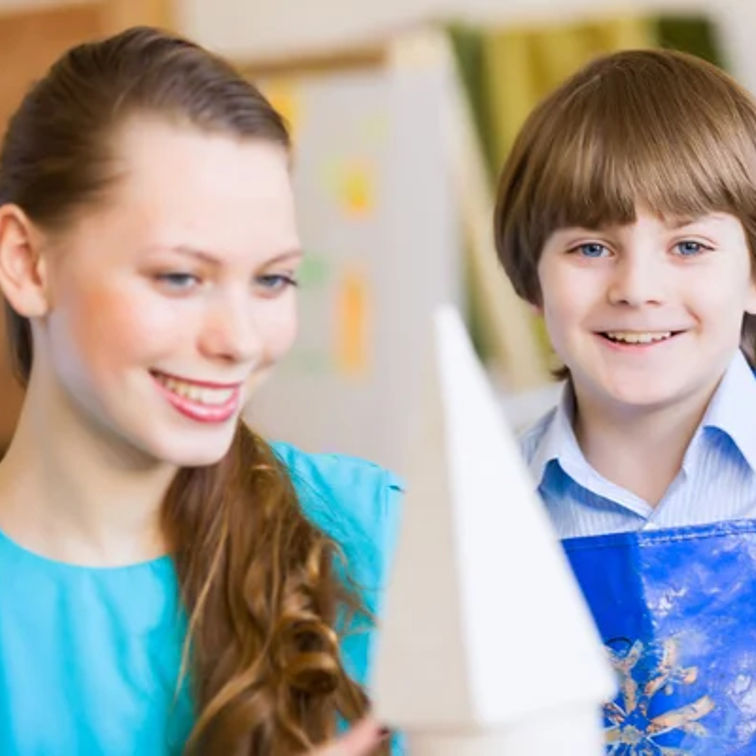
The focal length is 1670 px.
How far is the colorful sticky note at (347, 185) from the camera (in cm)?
376.4
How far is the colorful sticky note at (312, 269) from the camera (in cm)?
382.0
